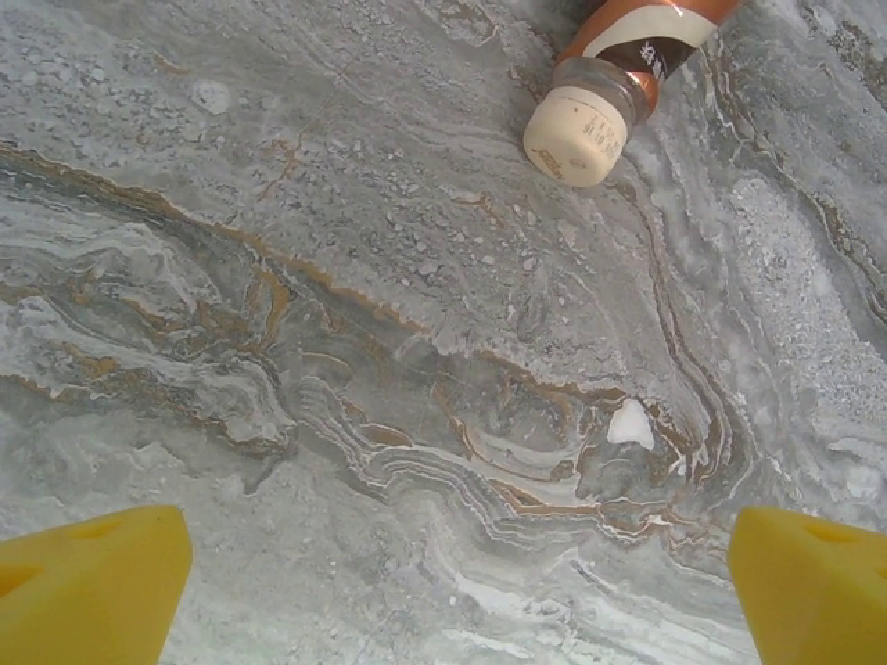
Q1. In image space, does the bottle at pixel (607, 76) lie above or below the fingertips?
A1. Above

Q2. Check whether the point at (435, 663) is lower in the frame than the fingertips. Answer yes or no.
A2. Yes

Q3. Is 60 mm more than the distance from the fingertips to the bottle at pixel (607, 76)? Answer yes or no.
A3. No

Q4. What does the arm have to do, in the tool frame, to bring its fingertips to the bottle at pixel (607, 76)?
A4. 48 mm to the right, 71 mm up, 123 mm forward

